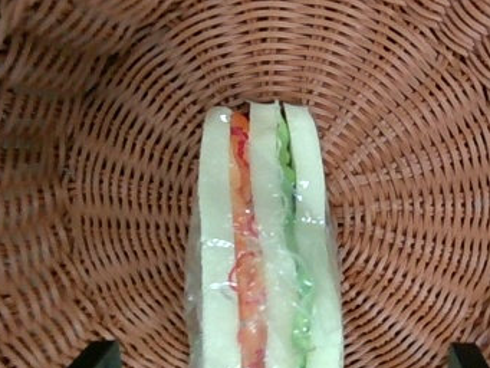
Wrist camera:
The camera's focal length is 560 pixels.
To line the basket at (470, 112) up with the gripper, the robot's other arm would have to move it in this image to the left.
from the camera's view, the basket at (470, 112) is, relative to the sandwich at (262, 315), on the right.
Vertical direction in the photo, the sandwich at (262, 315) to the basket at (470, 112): up.
